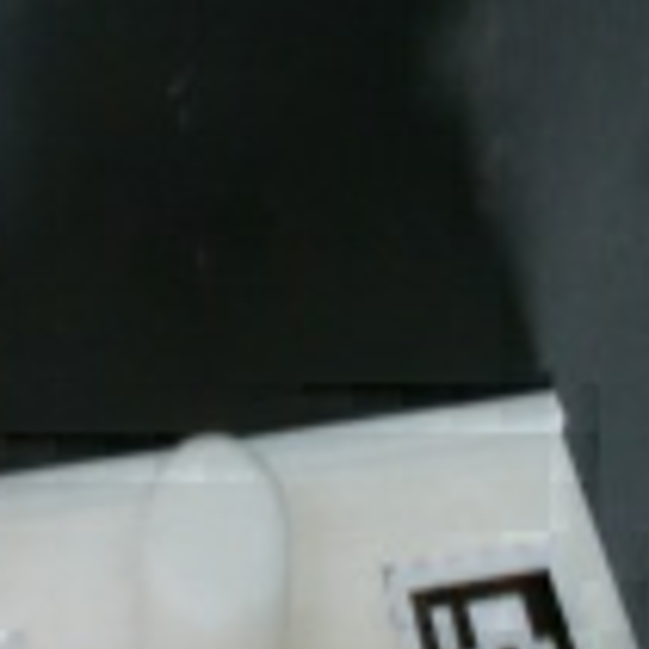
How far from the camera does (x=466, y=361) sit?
0.151m

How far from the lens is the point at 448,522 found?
14.3 cm

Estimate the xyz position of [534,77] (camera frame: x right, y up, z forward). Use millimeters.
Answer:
(28, 19, 137)

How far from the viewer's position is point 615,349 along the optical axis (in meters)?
0.157

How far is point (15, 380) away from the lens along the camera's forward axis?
135 millimetres

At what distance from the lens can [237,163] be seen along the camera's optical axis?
0.430 feet

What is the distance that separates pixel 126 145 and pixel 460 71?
4.5 cm

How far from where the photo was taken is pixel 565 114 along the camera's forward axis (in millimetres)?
140

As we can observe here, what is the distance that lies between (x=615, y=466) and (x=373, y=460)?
0.143 feet

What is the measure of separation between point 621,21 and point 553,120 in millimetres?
11

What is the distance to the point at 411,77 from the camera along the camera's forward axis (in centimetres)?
13.3

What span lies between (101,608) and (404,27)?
0.195ft

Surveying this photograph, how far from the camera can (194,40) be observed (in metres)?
0.124

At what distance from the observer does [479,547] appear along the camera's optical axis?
5.57 inches

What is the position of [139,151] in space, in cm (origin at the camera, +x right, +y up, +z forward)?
(-2.4, 1.3, 12.7)

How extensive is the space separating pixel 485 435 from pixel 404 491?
15mm

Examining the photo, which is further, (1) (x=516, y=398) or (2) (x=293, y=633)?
(1) (x=516, y=398)

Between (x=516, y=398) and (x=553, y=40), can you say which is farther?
(x=516, y=398)

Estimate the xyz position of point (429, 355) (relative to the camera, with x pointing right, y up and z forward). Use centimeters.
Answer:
(1.6, -0.3, 14.9)

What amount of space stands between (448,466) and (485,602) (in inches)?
0.59
